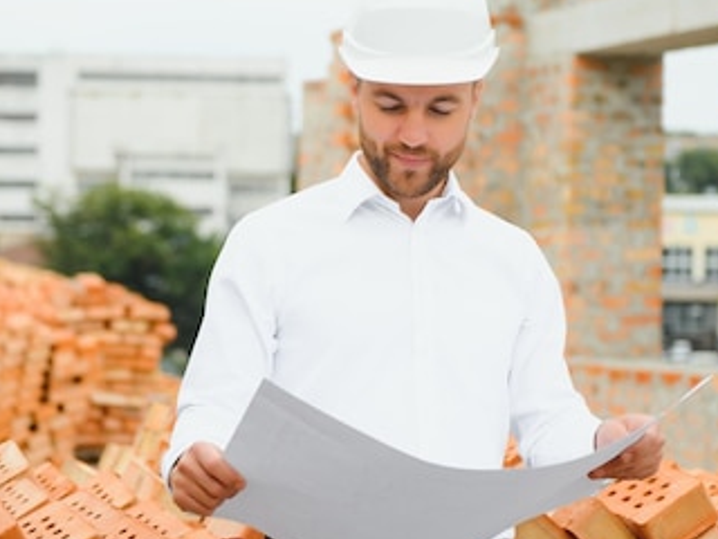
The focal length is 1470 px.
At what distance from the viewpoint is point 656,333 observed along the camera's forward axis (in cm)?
1022

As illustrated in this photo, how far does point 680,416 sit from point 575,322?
4.08ft

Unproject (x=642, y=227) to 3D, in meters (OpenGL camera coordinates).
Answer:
(1.95, 0.29, -10.20)

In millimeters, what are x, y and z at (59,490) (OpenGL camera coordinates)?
(-724, -534, -3520)

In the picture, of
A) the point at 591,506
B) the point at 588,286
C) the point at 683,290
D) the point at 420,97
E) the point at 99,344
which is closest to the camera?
the point at 420,97

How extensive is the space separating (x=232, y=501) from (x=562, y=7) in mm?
8203

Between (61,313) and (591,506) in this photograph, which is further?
(61,313)

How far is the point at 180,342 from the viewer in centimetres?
5608

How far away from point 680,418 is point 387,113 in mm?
6752

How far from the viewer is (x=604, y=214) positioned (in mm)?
10072

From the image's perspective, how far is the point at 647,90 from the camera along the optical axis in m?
10.2

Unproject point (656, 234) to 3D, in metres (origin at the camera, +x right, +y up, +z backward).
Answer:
(2.06, 0.24, -10.27)

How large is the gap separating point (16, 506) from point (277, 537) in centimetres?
99

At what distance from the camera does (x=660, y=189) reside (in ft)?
33.5

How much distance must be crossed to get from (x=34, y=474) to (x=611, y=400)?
6.32 meters

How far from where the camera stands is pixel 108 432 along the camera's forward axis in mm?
12877

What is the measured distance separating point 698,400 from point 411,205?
6.55m

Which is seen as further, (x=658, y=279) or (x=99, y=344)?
(x=99, y=344)

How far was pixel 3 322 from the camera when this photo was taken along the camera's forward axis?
11.8m

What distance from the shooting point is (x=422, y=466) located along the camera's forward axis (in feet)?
7.37

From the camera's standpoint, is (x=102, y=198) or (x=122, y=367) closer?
(x=122, y=367)

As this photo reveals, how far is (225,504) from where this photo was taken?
2.41 metres

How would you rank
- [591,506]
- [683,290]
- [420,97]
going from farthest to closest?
[683,290] → [591,506] → [420,97]
